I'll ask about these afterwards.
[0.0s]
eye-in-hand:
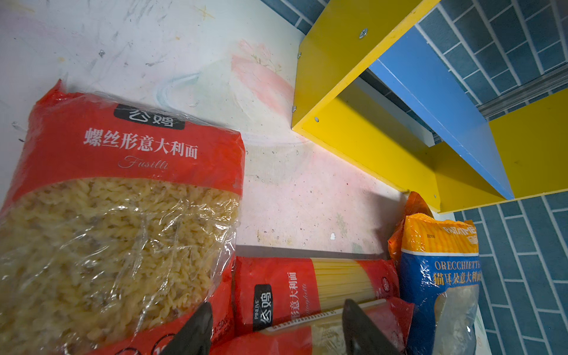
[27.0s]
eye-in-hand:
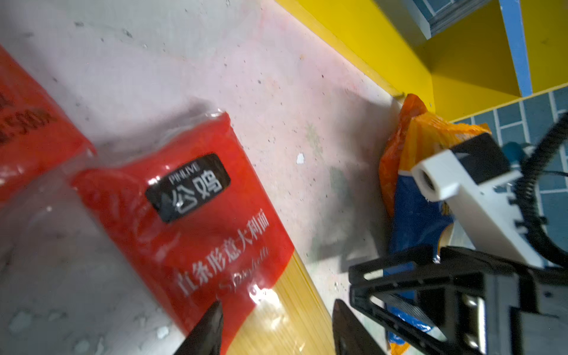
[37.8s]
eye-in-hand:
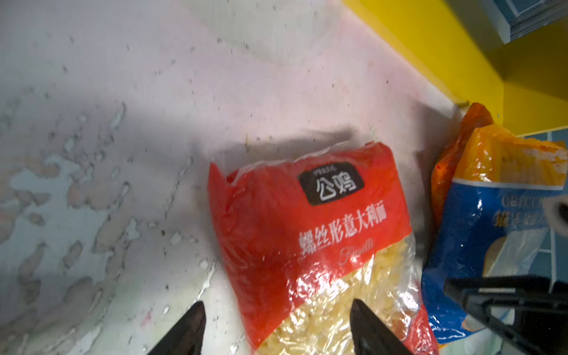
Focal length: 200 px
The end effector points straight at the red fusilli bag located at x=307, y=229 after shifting 20mm to the right and 13mm up.
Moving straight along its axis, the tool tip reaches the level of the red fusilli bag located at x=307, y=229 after 40mm.
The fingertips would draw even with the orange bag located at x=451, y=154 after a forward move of 180mm.
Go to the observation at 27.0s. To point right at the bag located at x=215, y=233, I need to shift 32mm to the left and 21mm up.
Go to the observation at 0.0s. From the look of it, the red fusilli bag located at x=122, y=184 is 141mm from the camera.
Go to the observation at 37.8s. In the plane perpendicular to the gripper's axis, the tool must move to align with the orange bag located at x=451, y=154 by 223mm to the right and 17mm up.
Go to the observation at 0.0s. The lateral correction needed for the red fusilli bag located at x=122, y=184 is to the left.
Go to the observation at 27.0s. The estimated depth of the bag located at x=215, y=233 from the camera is 107mm.
